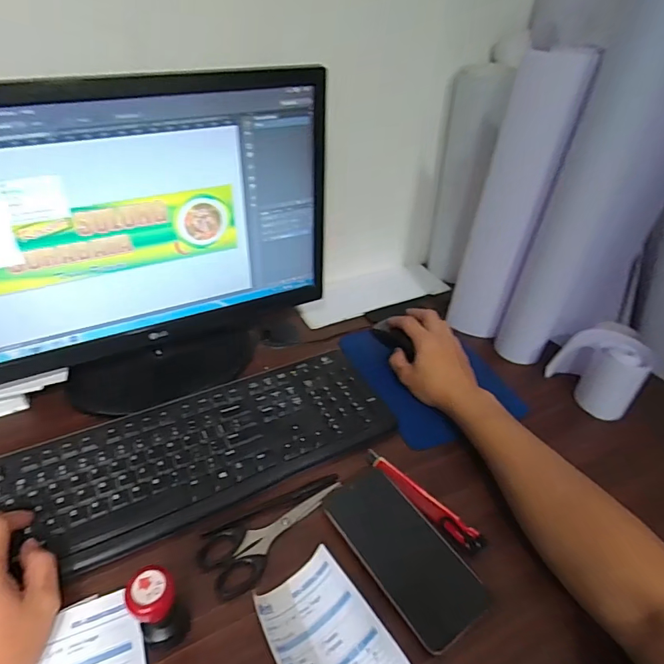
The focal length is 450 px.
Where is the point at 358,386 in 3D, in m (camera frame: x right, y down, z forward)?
(0.032, 0.069, 0.567)

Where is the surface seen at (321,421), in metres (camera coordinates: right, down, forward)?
(-0.013, 0.104, 0.517)

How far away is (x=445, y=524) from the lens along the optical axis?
442mm

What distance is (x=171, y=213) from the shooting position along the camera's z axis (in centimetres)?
45.6

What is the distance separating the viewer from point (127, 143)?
1.325ft

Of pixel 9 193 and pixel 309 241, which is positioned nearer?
pixel 9 193

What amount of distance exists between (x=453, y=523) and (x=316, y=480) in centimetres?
14.3

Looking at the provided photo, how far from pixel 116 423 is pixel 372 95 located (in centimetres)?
57.6

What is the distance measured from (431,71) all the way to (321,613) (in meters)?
0.669

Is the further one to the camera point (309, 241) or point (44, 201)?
point (309, 241)

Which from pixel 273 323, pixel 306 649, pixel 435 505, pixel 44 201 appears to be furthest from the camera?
pixel 273 323

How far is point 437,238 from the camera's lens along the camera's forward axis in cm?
79.0

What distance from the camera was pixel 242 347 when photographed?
0.613 meters

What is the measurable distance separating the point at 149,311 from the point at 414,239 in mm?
479

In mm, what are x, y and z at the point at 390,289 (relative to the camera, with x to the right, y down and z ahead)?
(99, -72, 782)

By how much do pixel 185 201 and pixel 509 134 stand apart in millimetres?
369

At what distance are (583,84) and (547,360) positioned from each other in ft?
1.079

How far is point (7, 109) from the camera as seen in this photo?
0.349m

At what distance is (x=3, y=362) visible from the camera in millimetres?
452

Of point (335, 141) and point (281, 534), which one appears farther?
point (335, 141)

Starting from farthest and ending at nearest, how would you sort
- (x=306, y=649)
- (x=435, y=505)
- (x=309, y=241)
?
(x=309, y=241) > (x=435, y=505) > (x=306, y=649)

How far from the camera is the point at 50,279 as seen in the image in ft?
1.415

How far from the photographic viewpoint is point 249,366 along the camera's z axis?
601mm
